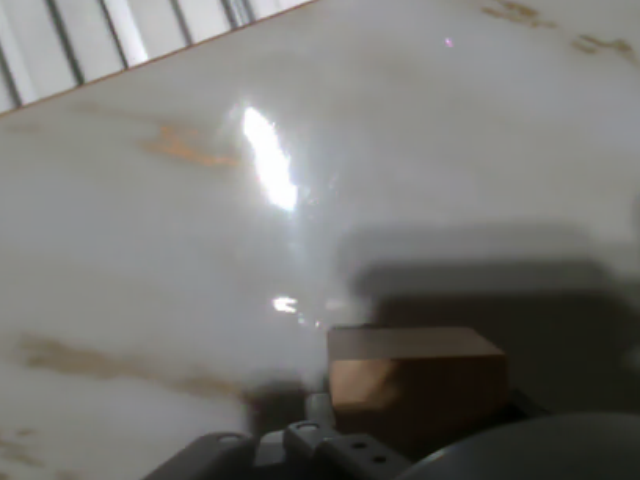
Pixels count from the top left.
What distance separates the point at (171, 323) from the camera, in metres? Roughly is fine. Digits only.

0.27

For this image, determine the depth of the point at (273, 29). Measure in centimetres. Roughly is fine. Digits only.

27

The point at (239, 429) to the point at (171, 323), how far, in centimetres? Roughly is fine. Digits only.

5

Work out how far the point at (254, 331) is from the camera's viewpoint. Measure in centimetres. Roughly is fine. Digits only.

27

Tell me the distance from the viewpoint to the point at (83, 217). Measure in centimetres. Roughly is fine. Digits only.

27

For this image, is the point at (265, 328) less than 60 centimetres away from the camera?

yes

